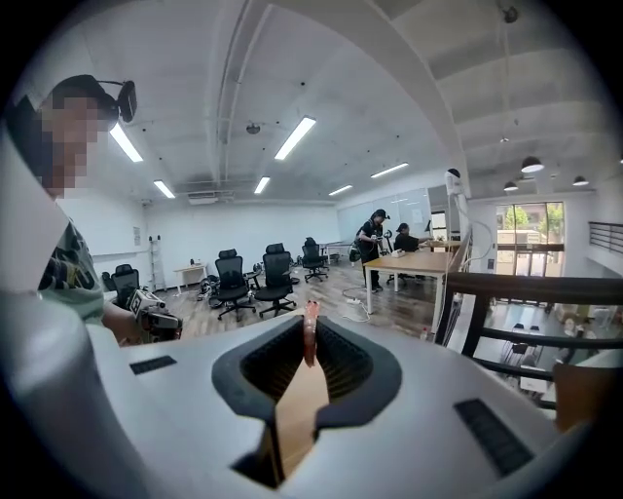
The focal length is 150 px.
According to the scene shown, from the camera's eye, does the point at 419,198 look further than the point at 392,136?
Yes

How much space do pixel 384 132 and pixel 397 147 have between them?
3.432 ft

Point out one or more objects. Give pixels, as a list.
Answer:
- thin orange-pink shrimp [309,339]

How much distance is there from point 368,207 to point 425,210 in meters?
2.34

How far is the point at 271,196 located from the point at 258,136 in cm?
272.4

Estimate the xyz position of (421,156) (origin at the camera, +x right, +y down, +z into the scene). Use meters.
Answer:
(3.611, -3.013, 3.761)

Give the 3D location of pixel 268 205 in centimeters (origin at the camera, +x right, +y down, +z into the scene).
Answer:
(-181.1, -171.7, 576.0)

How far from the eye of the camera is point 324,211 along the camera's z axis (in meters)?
7.07

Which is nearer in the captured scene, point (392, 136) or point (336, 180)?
point (392, 136)

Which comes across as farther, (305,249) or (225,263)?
(305,249)

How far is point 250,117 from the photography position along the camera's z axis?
7.182ft

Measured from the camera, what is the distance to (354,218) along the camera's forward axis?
6434 millimetres

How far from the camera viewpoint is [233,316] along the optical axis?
2299 millimetres

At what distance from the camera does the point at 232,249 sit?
8.630 ft

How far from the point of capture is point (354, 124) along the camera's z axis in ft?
9.18

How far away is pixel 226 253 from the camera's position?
2574 millimetres

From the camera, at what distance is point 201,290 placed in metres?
3.54

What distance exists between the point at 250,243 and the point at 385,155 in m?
5.84
